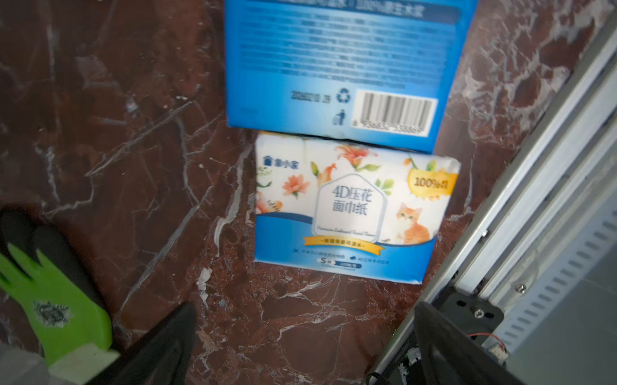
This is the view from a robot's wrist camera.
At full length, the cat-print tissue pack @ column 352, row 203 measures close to 124 mm.
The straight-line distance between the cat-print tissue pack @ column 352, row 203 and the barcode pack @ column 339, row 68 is 74 mm.
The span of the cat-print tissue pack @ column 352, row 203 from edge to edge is 86 mm.
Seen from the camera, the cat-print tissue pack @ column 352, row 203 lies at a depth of 140 mm.
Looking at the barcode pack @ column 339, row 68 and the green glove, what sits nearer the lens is the barcode pack.
